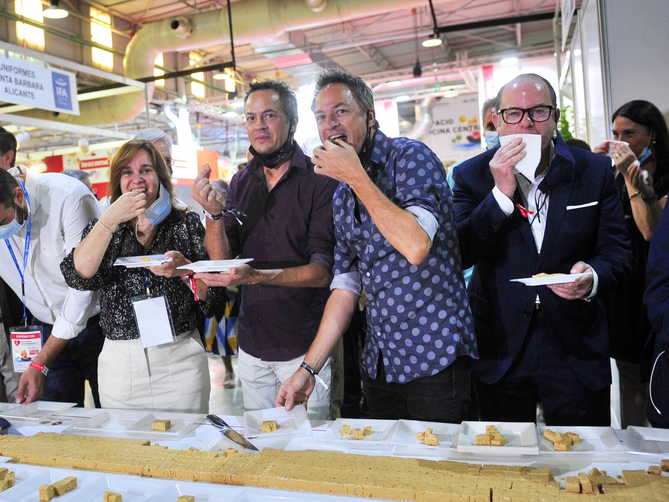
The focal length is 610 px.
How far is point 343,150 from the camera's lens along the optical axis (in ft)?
5.18

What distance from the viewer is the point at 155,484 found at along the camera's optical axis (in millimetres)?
1250

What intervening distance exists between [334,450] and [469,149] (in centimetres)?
1019

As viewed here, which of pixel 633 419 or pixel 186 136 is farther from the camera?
pixel 186 136

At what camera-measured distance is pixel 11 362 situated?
2512 millimetres

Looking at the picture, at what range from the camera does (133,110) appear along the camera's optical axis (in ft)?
32.6

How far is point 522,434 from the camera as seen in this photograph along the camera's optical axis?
1406 mm

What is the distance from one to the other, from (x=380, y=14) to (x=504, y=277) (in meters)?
10.0

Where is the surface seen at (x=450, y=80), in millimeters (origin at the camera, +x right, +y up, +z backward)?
(2813, 4148, -15041)

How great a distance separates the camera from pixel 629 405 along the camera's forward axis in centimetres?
280

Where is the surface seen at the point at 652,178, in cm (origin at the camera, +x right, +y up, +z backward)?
(131, 30, -259)

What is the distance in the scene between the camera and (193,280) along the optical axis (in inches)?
80.5

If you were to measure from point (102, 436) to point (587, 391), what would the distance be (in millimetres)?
1377

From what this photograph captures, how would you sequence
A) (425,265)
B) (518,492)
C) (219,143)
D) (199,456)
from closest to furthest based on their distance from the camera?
(518,492) → (199,456) → (425,265) → (219,143)

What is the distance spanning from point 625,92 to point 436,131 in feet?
26.9

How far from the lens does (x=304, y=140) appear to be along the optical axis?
527 cm

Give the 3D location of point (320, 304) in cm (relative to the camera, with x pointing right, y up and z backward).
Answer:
(-5, -19, -220)

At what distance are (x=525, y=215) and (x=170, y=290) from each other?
3.91ft

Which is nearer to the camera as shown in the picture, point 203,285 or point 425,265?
point 425,265

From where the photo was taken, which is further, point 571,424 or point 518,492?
point 571,424

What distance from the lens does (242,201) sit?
232 cm

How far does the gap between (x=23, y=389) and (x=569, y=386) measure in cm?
180

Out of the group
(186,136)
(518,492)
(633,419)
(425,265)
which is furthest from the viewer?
(186,136)
